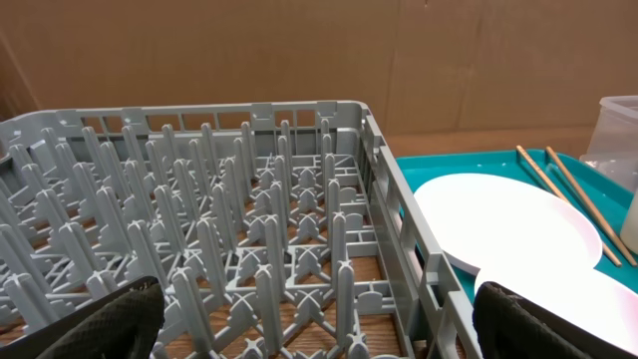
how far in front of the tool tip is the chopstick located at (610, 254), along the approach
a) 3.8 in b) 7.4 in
b) 7.4 in
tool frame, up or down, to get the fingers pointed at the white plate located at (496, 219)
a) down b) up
a) down
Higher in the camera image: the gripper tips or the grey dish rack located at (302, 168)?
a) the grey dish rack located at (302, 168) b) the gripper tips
a) the grey dish rack located at (302, 168)
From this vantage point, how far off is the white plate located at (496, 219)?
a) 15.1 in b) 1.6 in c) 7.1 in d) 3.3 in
a) 15.1 in
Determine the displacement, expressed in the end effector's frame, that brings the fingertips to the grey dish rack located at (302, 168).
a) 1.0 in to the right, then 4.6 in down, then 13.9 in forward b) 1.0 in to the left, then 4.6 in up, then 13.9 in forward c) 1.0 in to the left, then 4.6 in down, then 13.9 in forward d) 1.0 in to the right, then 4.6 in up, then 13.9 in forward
c) 1.0 in to the left, then 4.6 in down, then 13.9 in forward
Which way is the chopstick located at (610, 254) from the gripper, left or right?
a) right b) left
a) right
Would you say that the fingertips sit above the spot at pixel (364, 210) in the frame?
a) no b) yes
a) no
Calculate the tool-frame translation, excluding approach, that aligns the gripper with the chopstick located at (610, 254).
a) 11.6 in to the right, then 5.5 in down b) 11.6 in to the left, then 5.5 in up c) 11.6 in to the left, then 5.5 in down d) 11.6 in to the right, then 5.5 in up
a) 11.6 in to the right, then 5.5 in down
